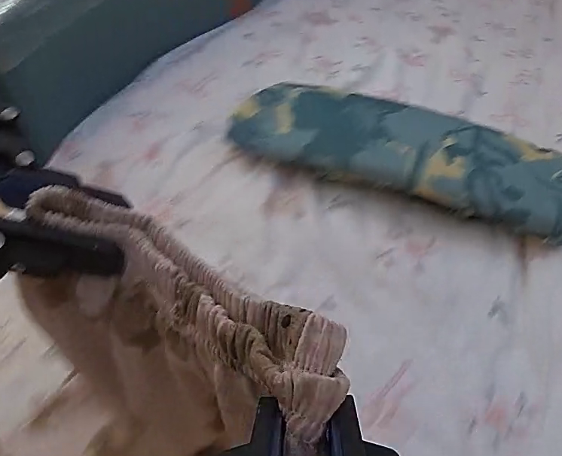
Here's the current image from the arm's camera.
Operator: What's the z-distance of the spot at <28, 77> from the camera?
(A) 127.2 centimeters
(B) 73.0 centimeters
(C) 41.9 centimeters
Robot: (C) 41.9 centimeters
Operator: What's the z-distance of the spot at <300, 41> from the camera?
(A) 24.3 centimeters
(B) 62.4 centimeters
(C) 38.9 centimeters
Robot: (B) 62.4 centimeters
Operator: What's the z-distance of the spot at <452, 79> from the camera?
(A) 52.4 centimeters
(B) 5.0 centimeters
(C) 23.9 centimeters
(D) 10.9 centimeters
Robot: (A) 52.4 centimeters
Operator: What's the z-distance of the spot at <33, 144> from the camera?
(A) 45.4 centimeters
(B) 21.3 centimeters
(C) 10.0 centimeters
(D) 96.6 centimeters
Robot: (A) 45.4 centimeters
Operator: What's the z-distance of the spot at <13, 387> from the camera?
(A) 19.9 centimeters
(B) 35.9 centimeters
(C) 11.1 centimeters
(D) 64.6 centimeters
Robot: (B) 35.9 centimeters
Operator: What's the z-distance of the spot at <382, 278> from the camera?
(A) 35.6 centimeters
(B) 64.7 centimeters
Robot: (A) 35.6 centimeters
